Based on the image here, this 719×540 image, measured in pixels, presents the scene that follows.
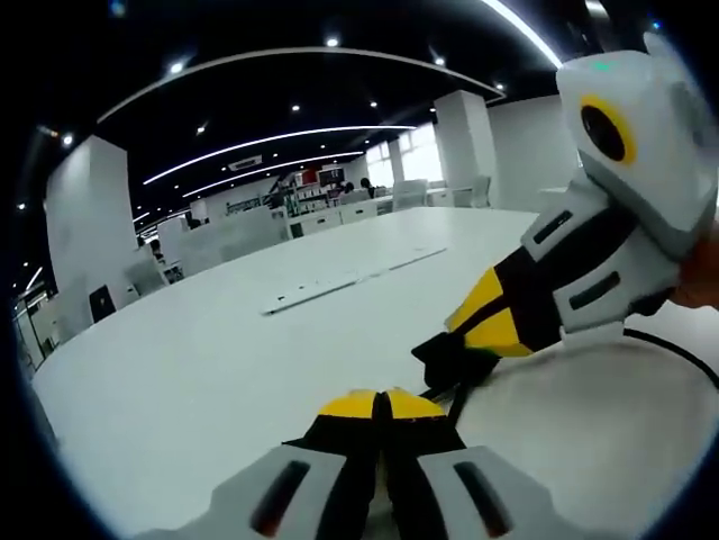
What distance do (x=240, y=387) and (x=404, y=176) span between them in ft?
19.701

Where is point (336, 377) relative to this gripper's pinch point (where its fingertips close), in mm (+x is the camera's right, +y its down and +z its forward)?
(-25, 17, 25)

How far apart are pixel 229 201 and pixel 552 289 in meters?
6.221

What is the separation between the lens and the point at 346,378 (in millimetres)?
147

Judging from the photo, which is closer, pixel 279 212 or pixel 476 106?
pixel 279 212

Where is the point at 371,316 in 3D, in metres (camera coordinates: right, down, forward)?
(-0.005, 0.036, 0.219)

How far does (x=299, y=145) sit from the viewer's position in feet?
15.995

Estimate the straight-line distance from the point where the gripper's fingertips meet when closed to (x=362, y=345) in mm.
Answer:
55

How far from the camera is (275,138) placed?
3.946 meters

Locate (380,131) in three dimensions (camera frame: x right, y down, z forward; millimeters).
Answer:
(82, -3581, 5024)

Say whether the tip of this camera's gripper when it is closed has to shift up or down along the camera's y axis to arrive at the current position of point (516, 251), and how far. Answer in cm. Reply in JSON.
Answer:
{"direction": "up", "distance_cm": 6.4}

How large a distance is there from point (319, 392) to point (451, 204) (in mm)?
3060

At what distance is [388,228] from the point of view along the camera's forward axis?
2.053ft

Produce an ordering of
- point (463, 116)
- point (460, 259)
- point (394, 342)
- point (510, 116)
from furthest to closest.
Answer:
point (510, 116) → point (463, 116) → point (460, 259) → point (394, 342)

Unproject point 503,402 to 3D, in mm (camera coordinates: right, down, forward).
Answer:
(69, 67, 102)

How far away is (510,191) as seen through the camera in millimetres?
4235

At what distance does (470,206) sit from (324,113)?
3257 mm

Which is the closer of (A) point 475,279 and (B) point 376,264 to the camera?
(A) point 475,279

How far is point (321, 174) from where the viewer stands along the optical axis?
4692 millimetres

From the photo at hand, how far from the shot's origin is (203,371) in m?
0.164

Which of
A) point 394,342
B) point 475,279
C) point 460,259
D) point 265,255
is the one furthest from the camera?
point 265,255

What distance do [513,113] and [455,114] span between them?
4.920 ft

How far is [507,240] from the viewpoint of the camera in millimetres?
364

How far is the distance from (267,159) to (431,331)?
612.1cm

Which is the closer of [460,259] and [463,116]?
[460,259]

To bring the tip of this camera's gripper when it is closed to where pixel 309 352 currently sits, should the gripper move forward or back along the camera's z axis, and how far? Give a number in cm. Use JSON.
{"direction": "forward", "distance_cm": 5.5}

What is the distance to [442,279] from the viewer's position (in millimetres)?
268
